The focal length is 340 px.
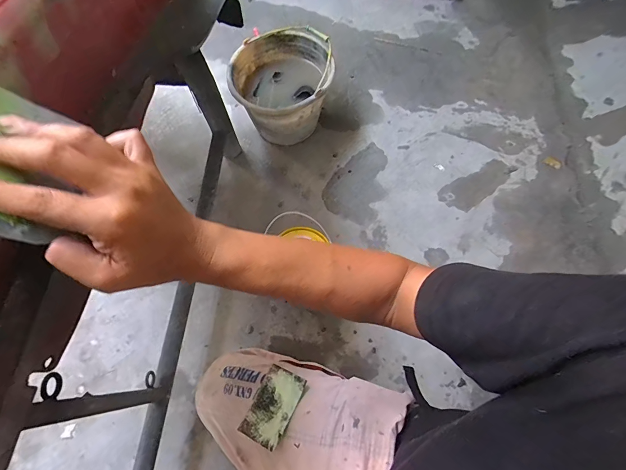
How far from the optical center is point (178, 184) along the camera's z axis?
1076mm

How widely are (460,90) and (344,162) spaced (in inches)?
20.78

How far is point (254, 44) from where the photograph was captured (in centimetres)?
105.3

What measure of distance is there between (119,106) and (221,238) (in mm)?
614

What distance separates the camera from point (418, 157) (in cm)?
107.4

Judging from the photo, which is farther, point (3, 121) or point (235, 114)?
point (235, 114)

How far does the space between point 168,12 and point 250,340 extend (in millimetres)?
739

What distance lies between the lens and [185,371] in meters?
0.862

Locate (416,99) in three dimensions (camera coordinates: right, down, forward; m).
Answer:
(0.392, -0.511, 1.289)

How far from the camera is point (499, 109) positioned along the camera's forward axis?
115.4 cm

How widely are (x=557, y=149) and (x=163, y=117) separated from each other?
4.115 ft

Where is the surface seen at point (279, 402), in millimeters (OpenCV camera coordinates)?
(-55, 274, 556)

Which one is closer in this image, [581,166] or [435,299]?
[435,299]

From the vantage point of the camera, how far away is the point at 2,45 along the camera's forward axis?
0.821 feet

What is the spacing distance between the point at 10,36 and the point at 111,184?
0.144 metres

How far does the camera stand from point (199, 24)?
0.635 m

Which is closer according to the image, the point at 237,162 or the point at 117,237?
the point at 117,237

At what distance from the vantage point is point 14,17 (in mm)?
261

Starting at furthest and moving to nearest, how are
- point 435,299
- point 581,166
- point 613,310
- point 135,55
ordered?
point 581,166
point 135,55
point 435,299
point 613,310

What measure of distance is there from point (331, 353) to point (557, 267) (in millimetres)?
686

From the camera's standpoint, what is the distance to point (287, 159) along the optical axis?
1108 millimetres

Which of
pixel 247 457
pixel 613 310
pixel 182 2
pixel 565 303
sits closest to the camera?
pixel 613 310

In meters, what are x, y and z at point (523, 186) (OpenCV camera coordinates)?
(0.638, -0.146, 1.034)
